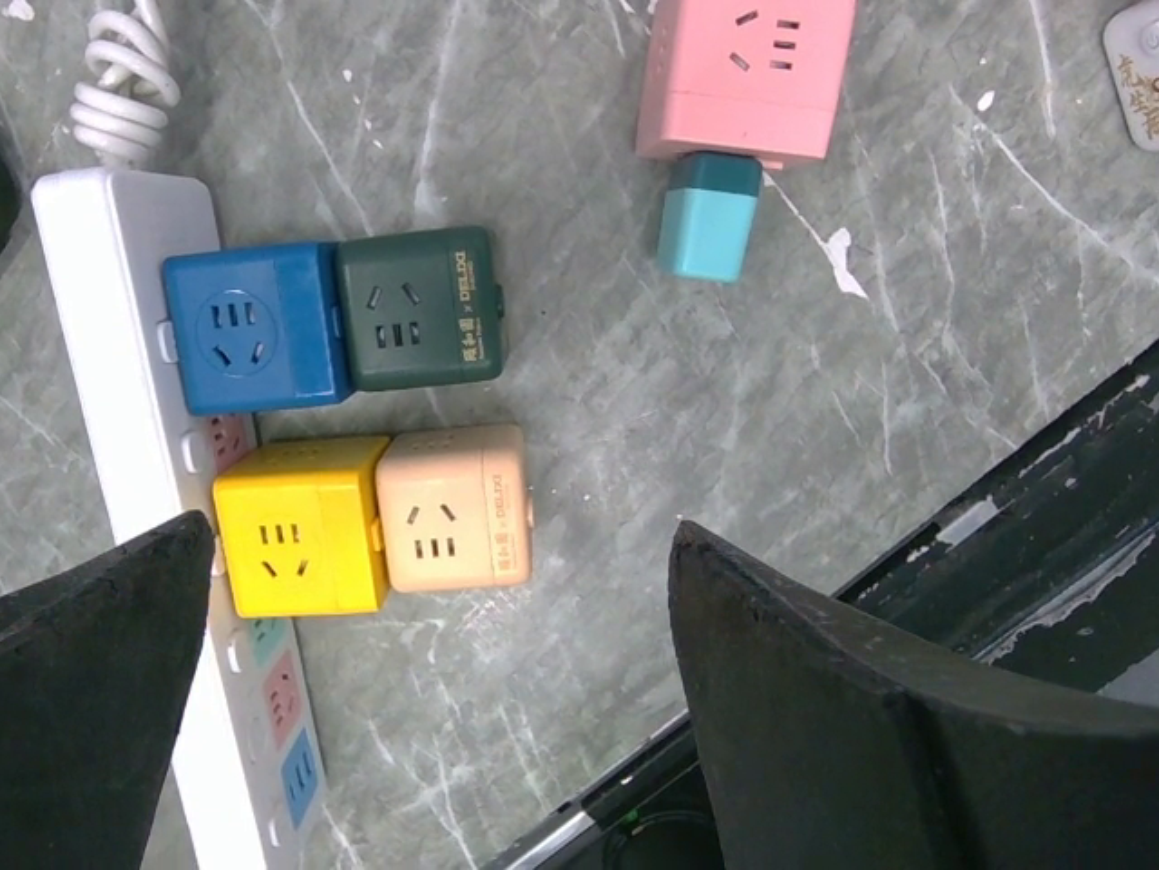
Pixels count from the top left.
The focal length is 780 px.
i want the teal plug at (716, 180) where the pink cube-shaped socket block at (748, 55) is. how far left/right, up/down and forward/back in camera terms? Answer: right by 6 mm, up by 37 mm, back by 19 mm
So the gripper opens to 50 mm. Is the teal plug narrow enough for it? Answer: yes
